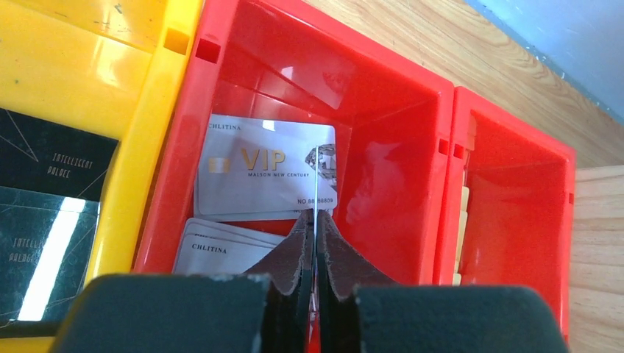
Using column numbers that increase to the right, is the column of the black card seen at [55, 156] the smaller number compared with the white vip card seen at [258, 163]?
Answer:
yes
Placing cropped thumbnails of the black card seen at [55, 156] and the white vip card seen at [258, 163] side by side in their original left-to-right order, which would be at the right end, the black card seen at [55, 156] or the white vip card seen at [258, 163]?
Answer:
the white vip card
